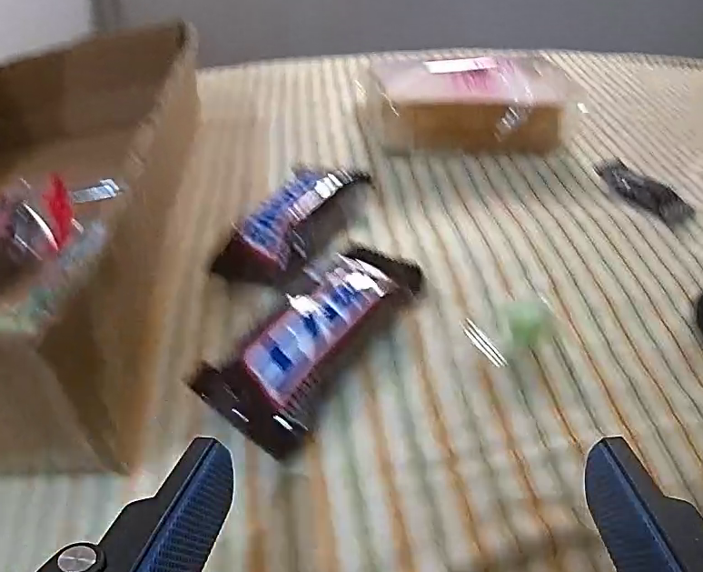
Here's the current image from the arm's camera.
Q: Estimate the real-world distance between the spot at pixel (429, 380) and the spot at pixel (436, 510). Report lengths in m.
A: 0.045 m
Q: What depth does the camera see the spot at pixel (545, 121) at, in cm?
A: 27.3 cm
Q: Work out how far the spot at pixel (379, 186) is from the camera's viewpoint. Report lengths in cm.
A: 25.9 cm
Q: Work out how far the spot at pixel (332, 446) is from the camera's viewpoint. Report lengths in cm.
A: 15.3 cm
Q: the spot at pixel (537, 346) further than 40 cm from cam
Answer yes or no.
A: no
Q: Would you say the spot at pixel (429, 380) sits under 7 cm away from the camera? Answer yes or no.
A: no
